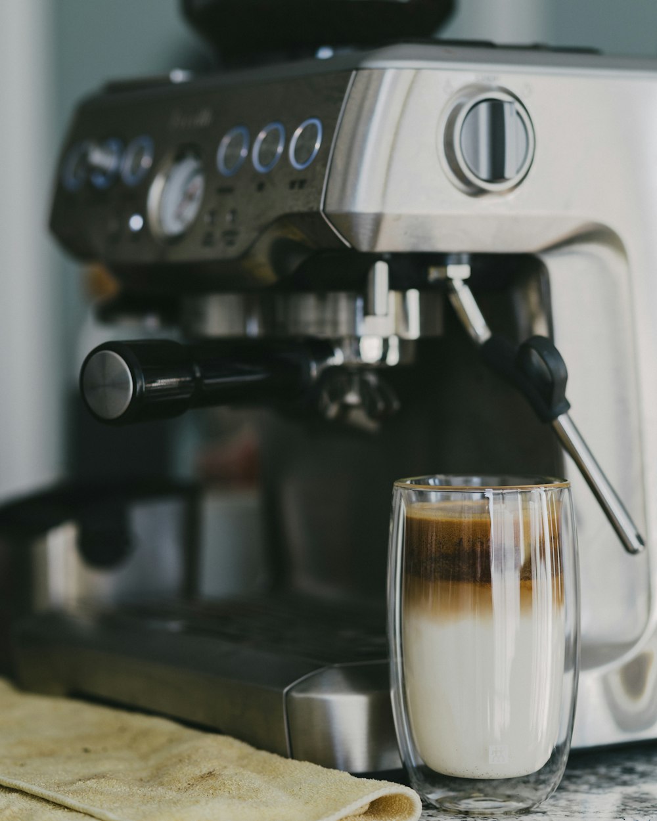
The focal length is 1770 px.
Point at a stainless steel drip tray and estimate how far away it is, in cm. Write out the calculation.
Location: (230, 672)
Endpoints: (13, 636), (387, 695)
Size in the image = sqrt((387 - 13)^2 + (695 - 636)^2) = 379 px
Real size: about 20.1 cm
Distance = focal length * real size / size in the image = 1770 * 20.1 / 379 = 93.9 cm
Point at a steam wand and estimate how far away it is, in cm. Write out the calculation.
Location: (539, 393)
Endpoints: (447, 265), (644, 545)
Size in the image = sqrt((644 - 447)^2 + (545 - 265)^2) = 342 px
Real size: about 16.6 cm
Distance = focal length * real size / size in the image = 1770 * 16.6 / 342 = 85.9 cm
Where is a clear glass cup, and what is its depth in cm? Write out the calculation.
Location: (485, 638)
Endpoints: (482, 478), (487, 813)
Size in the image = sqrt((487 - 482)^2 + (813 - 478)^2) = 335 px
Real size: about 15.4 cm
Distance = focal length * real size / size in the image = 1770 * 15.4 / 335 = 81.4 cm
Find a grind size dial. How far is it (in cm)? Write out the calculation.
Location: (488, 142)
Endpoints: (483, 193), (492, 89)
Size in the image = sqrt((492 - 483)^2 + (193 - 89)^2) = 104 px
Real size: about 5.0 cm
Distance = focal length * real size / size in the image = 1770 * 5.0 / 104 = 85.1 cm
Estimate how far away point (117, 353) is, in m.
0.83
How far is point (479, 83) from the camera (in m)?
0.85
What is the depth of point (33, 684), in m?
1.03
